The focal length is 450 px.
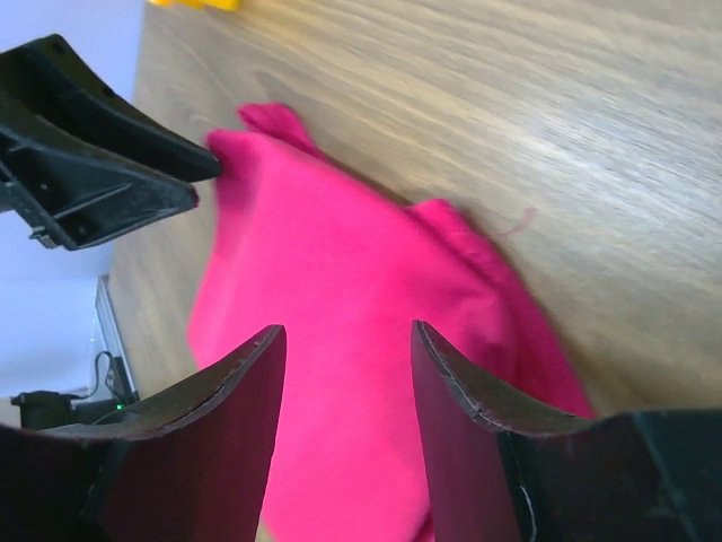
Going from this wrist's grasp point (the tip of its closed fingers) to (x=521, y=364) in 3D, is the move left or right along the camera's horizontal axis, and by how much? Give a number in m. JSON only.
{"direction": "right", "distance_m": 0.062}

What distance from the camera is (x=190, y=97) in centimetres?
43.8

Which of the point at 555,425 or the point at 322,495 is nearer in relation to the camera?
the point at 555,425

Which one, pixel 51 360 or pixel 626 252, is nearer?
pixel 626 252

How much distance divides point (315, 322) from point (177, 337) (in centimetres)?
30.0

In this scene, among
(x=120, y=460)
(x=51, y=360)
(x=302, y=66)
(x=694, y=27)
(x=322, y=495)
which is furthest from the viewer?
(x=51, y=360)

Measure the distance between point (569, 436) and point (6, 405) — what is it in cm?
68.2

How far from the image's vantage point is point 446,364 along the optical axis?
10.2 cm

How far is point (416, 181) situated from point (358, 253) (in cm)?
4.3

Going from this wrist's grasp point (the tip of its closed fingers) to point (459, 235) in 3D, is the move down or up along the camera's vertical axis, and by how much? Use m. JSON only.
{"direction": "up", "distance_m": 0.035}

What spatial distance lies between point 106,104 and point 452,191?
21.0cm

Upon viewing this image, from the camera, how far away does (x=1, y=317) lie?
0.756 meters

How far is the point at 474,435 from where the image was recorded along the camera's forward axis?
6.5 centimetres

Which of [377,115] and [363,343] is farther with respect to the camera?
[377,115]

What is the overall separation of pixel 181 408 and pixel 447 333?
0.114m

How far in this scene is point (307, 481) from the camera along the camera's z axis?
233 mm

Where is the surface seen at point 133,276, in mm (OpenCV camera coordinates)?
(-324, 2, 626)

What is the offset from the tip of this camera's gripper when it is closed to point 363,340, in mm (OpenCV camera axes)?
(6, 11, 57)

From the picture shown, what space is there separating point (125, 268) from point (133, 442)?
0.694 m

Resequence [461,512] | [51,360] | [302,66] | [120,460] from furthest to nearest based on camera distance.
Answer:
[51,360] > [302,66] > [461,512] > [120,460]

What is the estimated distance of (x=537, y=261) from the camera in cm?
16.1

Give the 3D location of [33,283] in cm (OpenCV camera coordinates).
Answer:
(-56.1, 1.6, 75.0)

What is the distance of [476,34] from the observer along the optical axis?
180 mm

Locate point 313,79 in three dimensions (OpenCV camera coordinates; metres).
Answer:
(-0.031, -0.119, 0.271)

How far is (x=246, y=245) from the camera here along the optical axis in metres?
0.274

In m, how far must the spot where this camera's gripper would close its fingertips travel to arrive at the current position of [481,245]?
0.063

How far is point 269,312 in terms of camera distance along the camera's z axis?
26.4cm
